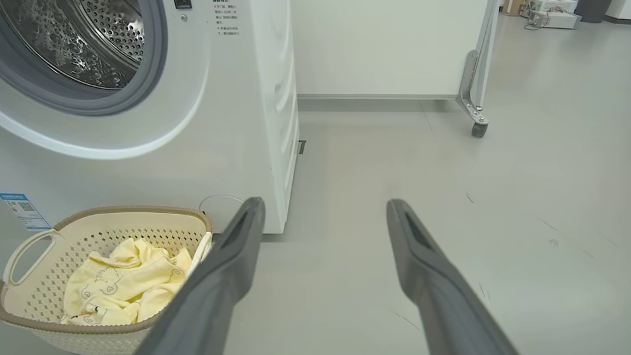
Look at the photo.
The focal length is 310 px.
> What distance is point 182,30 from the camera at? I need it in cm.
41.5 cm.
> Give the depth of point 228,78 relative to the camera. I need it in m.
0.436 m.
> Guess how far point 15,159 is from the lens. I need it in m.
0.531 m.
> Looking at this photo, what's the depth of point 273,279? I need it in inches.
23.2 in.
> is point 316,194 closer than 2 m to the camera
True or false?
True.
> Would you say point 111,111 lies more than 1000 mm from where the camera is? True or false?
False.
